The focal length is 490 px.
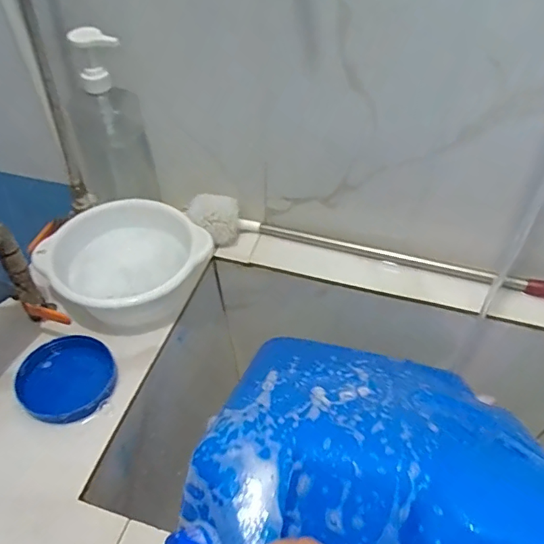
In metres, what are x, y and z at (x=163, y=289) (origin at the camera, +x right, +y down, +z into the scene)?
(-0.137, 0.026, 0.617)

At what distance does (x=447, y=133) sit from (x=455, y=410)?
33.3 cm

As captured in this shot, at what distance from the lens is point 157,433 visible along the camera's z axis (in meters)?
0.642

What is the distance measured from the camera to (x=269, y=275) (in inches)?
30.37

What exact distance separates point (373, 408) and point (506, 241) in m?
0.383

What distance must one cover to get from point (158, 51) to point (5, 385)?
0.466 metres

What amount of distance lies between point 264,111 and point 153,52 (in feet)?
0.514

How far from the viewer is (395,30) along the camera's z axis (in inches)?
24.13

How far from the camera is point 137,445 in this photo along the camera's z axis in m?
0.608

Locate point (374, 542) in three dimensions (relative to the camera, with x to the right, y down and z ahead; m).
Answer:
(0.079, 0.207, 0.351)

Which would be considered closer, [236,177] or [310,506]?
[310,506]

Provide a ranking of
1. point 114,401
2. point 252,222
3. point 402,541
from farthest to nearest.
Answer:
point 252,222 > point 114,401 > point 402,541

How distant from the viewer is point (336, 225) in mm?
768

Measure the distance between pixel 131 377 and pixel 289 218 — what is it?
0.346m

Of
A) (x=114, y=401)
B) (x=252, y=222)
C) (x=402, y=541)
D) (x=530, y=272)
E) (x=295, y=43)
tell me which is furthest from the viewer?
(x=252, y=222)

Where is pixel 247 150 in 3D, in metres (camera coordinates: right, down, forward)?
(-0.037, -0.162, 0.733)

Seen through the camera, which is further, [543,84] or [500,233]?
[500,233]

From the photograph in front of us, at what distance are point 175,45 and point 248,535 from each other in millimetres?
591

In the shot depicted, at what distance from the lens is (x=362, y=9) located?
61.0 centimetres

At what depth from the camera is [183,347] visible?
69.2 cm

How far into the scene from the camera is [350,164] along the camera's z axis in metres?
0.712

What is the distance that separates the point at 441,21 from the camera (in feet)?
1.948

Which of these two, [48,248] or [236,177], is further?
[236,177]
